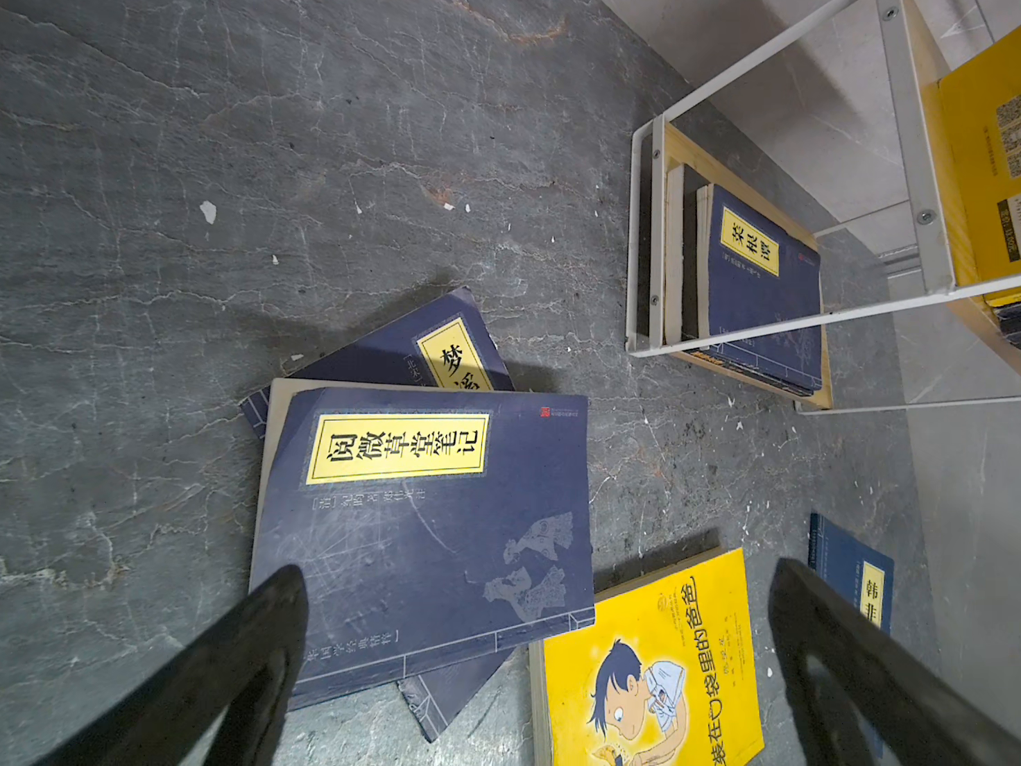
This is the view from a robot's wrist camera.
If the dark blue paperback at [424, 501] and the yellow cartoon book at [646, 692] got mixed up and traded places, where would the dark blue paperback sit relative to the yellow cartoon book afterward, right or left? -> Right.
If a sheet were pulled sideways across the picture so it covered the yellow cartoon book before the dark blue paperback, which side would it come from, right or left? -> Right.
